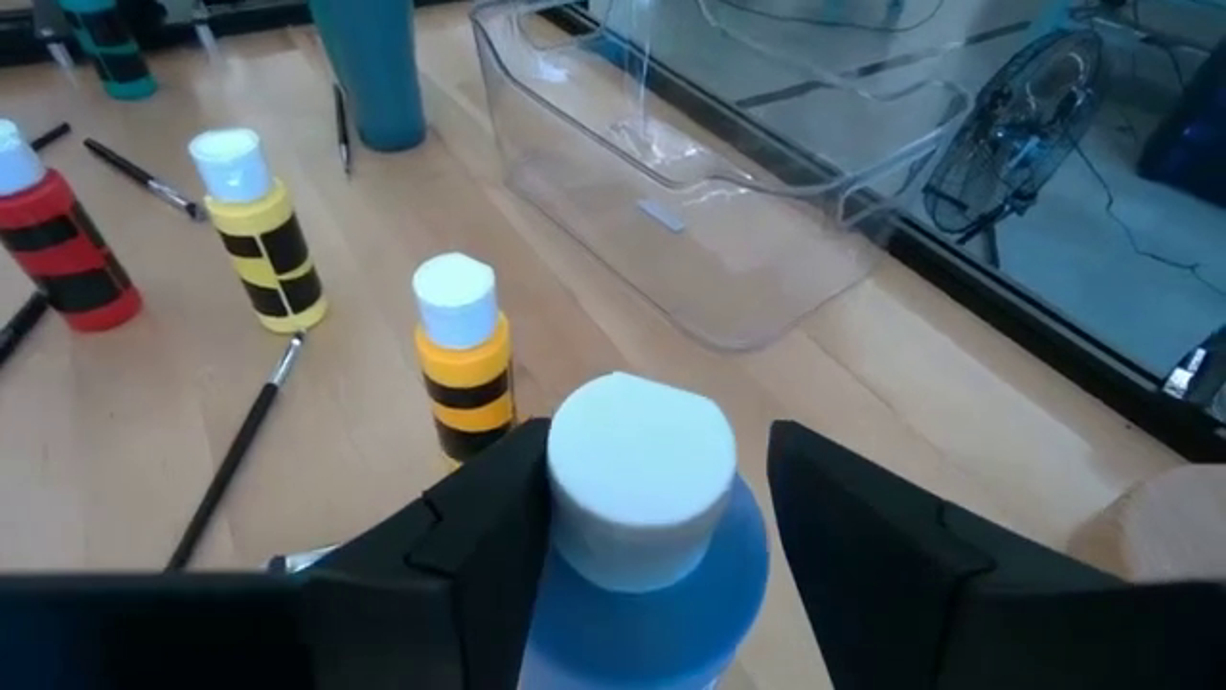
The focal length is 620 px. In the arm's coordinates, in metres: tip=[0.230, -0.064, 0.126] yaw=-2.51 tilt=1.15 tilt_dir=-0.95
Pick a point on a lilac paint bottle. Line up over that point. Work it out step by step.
Lilac paint bottle: at (642, 556)
Where the gripper would land: (670, 445)
Gap right in the image ≈ -0.007 m
Gap up in the image ≈ -0.025 m
Image right, in the arm's axes = (cos(yaw), sin(yaw)) = (cos(-2.51), sin(-2.51)) = (-0.807, -0.590)
Image up, in the arm's axes = (-sin(yaw), cos(yaw)) = (0.590, -0.807)
Move = gap right × image right + gap up × image up = -0.007 × (-0.807, -0.590) + (-0.025) × (0.590, -0.807) = (-0.009, 0.024) m
New position = tip + move = (0.230, -0.064) + (-0.009, 0.024) = (0.221, -0.040) m
Distance to move = √((-0.009)² + 0.024²) = 0.026 m
Lined up before moving (within 0.02 m)? 0.026 ≥ 0.02, so no
